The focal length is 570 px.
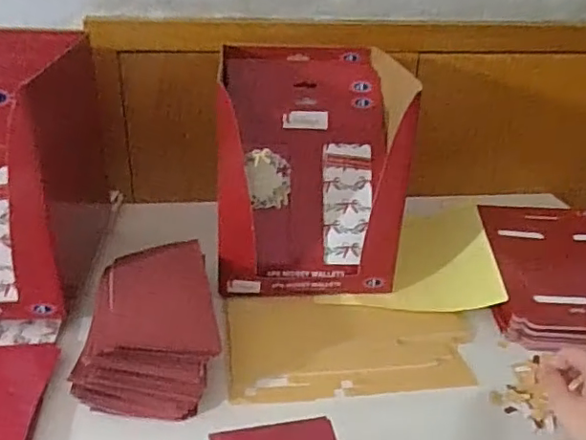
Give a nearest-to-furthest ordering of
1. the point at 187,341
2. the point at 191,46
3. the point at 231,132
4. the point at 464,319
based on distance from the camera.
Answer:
the point at 187,341 → the point at 231,132 → the point at 464,319 → the point at 191,46

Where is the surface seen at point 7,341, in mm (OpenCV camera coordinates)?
(-285, 121, 566)

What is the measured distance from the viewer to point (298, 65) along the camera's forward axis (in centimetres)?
74.0

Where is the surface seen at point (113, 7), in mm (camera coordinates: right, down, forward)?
(-240, -284, 758)

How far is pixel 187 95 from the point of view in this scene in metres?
0.858

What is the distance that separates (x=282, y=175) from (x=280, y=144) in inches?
1.71

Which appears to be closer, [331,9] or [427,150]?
[331,9]

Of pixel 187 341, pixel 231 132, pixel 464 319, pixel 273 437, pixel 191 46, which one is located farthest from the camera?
pixel 191 46

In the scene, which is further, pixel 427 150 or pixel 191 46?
pixel 427 150

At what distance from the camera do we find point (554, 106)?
102.0 cm

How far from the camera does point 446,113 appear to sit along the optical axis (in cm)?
110.0

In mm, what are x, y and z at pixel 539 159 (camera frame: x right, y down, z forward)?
(458, -113, 1055)

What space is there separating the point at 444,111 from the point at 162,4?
585 millimetres

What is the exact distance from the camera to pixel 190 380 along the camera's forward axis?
48.2 cm

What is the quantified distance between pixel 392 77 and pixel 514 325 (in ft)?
1.105

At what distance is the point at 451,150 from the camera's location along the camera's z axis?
111.8cm

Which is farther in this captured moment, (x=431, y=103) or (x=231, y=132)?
(x=431, y=103)

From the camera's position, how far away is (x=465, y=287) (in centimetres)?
63.5

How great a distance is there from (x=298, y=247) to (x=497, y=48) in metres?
0.471

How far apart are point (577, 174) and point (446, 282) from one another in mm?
526

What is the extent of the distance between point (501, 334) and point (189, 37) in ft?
1.806

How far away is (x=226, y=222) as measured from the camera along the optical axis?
0.604 m

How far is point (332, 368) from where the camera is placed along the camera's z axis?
54.8 cm
